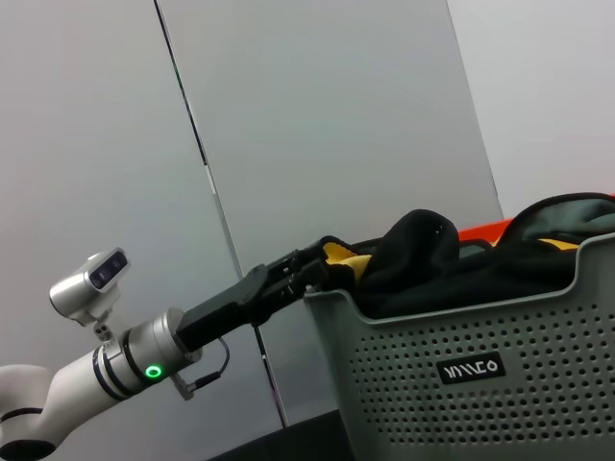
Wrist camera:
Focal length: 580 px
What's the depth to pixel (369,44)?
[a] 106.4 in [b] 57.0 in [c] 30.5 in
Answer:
c
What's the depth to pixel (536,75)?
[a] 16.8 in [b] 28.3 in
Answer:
b
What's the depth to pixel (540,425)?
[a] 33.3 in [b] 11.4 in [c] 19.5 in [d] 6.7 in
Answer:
c
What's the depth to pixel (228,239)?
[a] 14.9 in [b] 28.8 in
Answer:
b
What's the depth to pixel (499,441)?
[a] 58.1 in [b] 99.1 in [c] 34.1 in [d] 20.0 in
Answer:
d
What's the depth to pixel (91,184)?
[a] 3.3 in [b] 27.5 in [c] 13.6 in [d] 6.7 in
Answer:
b
